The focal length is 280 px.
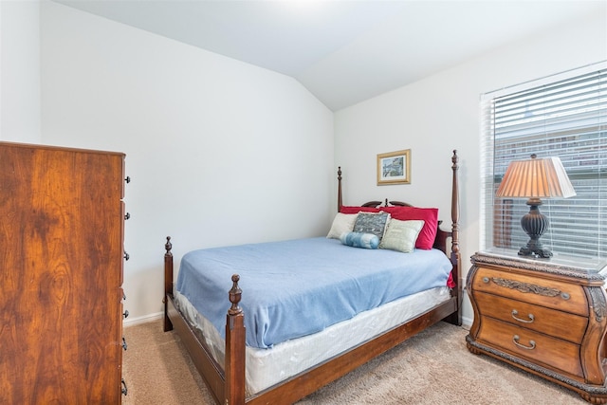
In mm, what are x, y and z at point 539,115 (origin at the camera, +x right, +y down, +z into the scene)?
(1962, -726, 2328)

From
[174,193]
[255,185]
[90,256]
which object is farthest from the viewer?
[255,185]

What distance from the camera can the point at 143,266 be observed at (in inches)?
108

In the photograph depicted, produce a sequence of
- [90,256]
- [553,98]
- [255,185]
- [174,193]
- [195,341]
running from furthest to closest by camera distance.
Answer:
1. [255,185]
2. [174,193]
3. [553,98]
4. [195,341]
5. [90,256]

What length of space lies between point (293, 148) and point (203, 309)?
8.38 feet

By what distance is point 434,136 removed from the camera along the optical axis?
9.70ft

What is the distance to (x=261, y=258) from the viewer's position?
7.55ft

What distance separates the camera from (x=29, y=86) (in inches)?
80.8

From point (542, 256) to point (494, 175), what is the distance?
2.86ft

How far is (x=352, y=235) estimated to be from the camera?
2.79 meters

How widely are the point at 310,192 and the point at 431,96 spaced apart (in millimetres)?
1889

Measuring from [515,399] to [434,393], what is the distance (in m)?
0.45

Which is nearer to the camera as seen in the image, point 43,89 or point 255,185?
point 43,89

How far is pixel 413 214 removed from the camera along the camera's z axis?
2834 millimetres

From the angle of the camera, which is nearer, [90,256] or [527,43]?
[90,256]

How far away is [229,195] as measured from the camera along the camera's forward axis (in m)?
3.25

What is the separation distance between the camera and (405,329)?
6.74 feet

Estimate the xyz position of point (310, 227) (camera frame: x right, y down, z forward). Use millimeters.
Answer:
(102, 352, 3996)

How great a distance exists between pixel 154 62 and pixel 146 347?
8.65ft

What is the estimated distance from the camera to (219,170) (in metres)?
3.18

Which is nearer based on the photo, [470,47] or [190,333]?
[190,333]

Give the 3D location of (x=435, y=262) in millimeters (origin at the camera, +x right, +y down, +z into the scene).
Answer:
(1142, 516, 2414)

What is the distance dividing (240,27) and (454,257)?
3.01m
